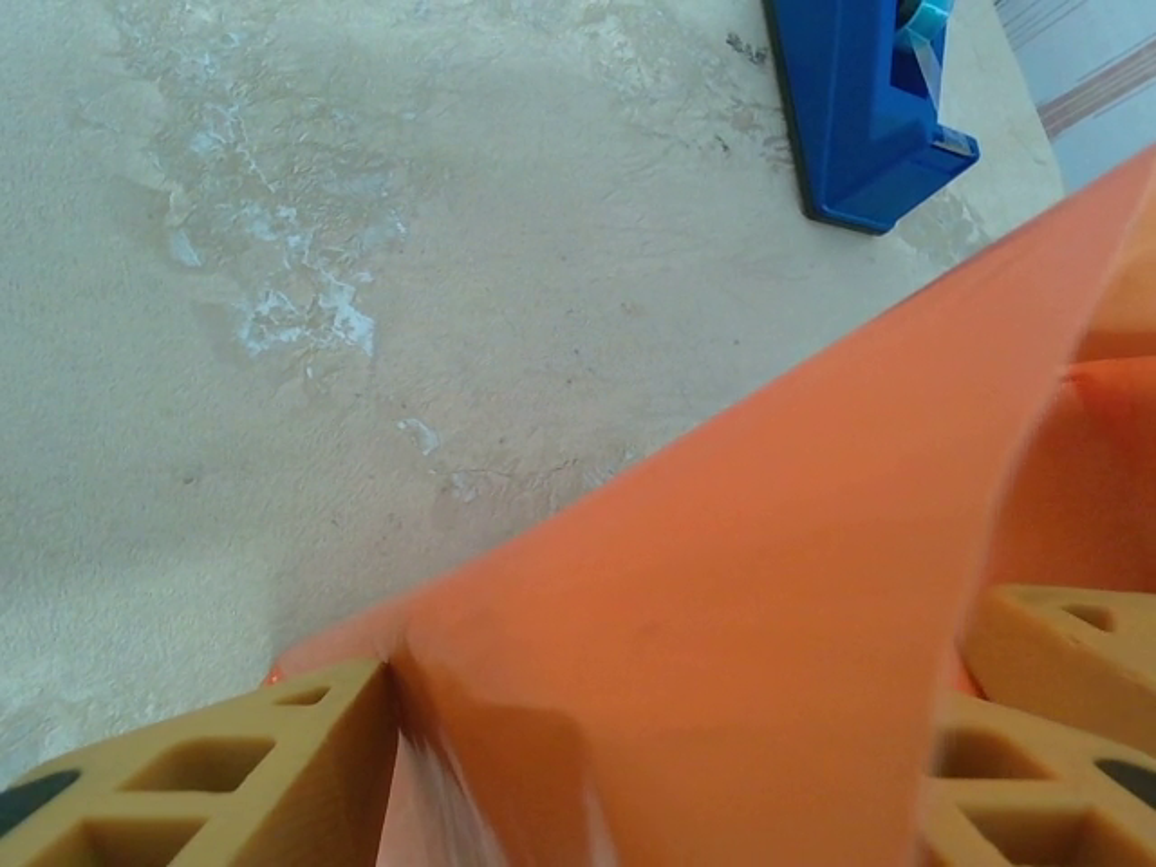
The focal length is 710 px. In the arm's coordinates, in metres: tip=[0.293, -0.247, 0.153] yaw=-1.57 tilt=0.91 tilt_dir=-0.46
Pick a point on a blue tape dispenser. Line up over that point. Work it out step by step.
Blue tape dispenser: pixel (860, 62)
Going straight down, the gripper lands at: (344, 674)
Gap right in the picture ≈ 0.202 m
Gap up in the picture ≈ 0.286 m
Picture right, in the arm's axes = (cos(yaw), sin(yaw)) = (cos(-1.57), sin(-1.57)) = (0.001, -1.000)
Picture up, in the arm's axes = (-sin(yaw), cos(yaw)) = (1.000, 0.001)
Move = gap right × picture right + gap up × picture up = 0.202 × (0.001, -1.000) + 0.286 × (1.000, 0.001) = (0.286, -0.202) m
New position = tip + move = (0.293, -0.247) + (0.286, -0.202) = (0.579, -0.449) m
Length of the move = √(0.286² + (-0.202)²) = 0.350 m
Already lined up (within 0.02 m)? 0.350 ≥ 0.02, so no
